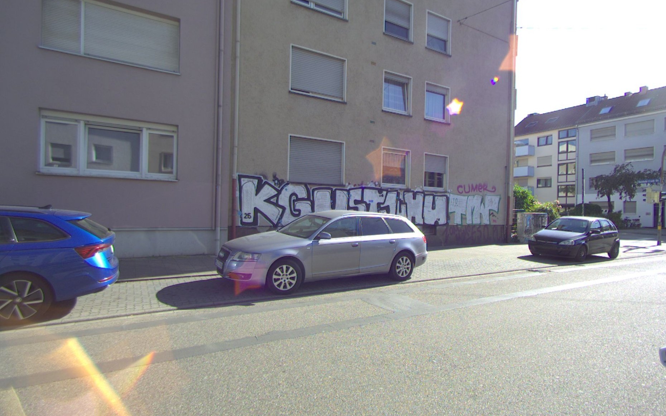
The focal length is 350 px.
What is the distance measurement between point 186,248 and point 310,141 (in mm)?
5032

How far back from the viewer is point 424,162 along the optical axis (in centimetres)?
1424

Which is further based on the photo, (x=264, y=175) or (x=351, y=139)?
(x=351, y=139)

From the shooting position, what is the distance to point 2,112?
776cm

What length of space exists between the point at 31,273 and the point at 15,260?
0.78ft

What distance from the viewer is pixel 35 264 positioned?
464 cm

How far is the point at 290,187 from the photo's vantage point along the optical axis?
11.2m

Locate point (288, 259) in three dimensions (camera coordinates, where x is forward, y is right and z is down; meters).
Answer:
(6.45, -0.81, 0.90)

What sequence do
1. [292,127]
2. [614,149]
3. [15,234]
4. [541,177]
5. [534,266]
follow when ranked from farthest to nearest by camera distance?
[541,177] → [614,149] → [292,127] → [534,266] → [15,234]

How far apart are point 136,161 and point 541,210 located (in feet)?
58.7

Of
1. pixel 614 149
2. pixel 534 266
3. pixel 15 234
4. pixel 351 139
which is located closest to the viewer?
pixel 15 234

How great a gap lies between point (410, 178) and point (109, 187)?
9.96 metres

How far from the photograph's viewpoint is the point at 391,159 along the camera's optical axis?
1355cm

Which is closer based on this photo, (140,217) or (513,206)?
(140,217)

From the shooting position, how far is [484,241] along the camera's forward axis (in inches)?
614

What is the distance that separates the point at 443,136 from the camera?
47.9ft

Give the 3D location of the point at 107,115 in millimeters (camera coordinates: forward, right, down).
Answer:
(8874, -5656, -2235)

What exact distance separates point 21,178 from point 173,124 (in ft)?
11.4

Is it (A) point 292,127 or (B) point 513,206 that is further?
(B) point 513,206

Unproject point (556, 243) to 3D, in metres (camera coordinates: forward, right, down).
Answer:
(11.67, 7.41, 1.14)

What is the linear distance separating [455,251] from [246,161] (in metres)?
7.61

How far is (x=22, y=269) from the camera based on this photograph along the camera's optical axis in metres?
4.67

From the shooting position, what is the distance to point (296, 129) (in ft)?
37.0
